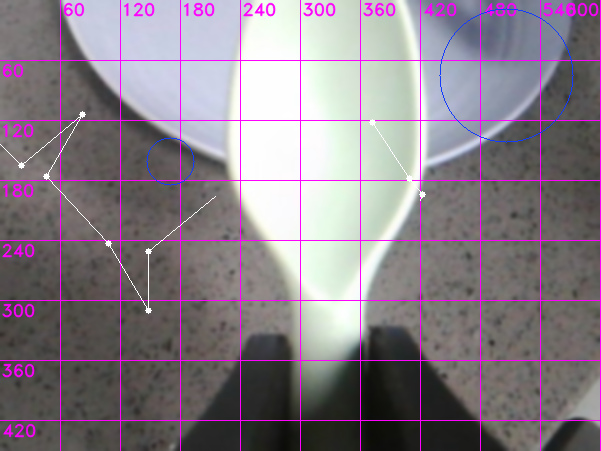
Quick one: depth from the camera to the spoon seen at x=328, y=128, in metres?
0.13
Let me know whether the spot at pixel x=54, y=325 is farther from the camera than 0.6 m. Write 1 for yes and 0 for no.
0
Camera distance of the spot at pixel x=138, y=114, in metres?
0.28
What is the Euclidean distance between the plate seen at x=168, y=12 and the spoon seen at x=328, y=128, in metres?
0.22
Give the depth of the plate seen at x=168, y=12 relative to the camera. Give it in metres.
0.32
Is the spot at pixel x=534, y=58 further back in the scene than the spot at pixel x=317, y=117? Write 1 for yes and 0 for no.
1
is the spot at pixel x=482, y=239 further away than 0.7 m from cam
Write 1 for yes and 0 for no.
0
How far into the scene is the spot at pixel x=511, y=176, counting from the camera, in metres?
0.30
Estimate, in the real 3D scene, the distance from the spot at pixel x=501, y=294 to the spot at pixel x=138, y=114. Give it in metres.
0.16
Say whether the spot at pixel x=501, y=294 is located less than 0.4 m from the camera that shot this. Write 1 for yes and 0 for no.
1
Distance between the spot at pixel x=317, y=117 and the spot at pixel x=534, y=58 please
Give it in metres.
0.21
